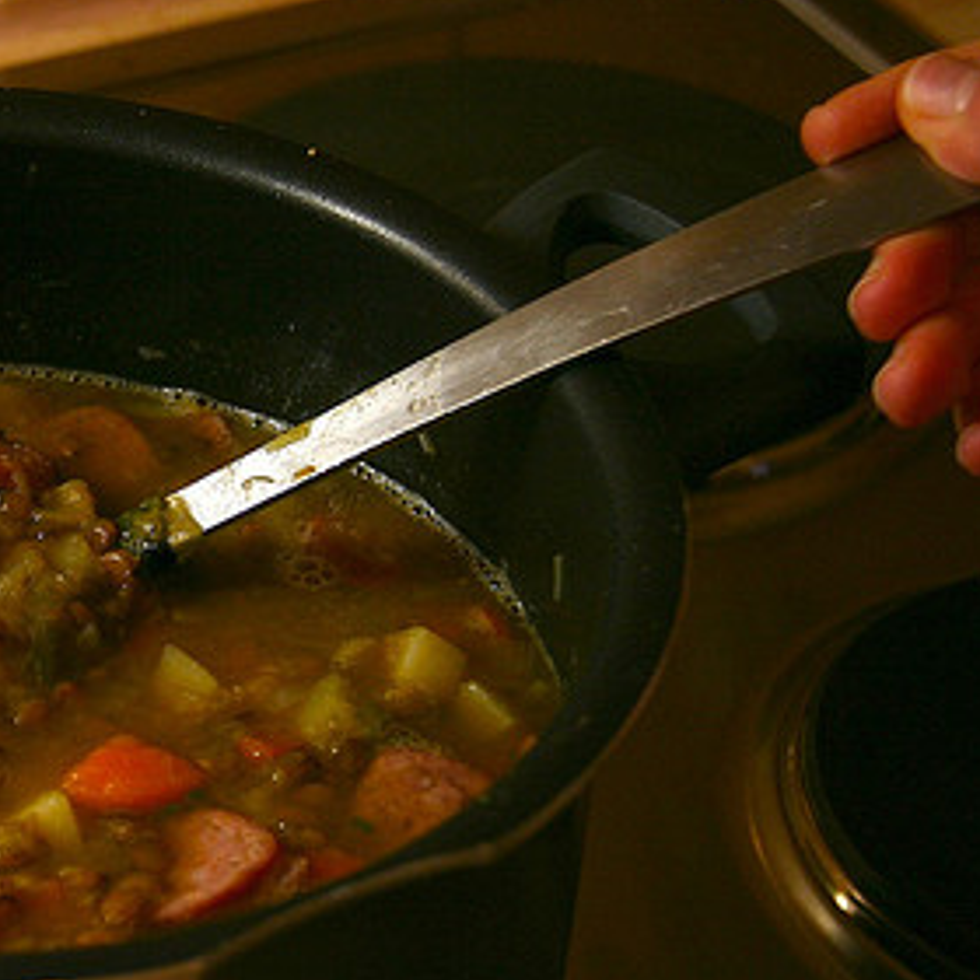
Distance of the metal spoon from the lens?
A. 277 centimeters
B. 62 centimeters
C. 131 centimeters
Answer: B
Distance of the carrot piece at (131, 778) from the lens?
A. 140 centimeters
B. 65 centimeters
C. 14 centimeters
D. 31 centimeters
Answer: B
